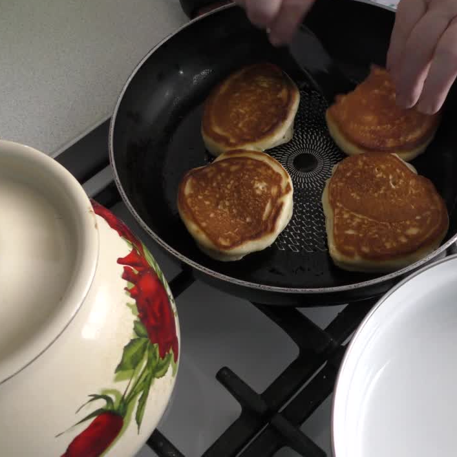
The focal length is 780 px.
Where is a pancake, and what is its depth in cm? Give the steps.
Position in the image: (381, 213)
Endpoints: (325, 187), (441, 242)
Span in the image = √((441 - 325)² + (242 - 187)²) = 128 px
Physical span ≈ 8.7 cm
Distance from the camera = focal length · physical span / span in the image = 780 · 8.7 / 128 = 53.0 cm
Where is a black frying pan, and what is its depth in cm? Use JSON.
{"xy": [308, 156], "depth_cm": 58.3}
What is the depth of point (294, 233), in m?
0.545
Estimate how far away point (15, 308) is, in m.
0.321
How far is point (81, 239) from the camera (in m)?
0.326
